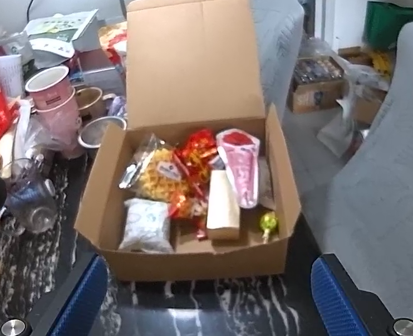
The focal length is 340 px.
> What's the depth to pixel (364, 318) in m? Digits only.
0.084
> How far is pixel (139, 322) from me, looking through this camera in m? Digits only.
0.410
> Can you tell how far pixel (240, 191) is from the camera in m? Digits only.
0.470
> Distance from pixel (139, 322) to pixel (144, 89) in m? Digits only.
0.362
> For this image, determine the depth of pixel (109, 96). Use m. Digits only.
0.695
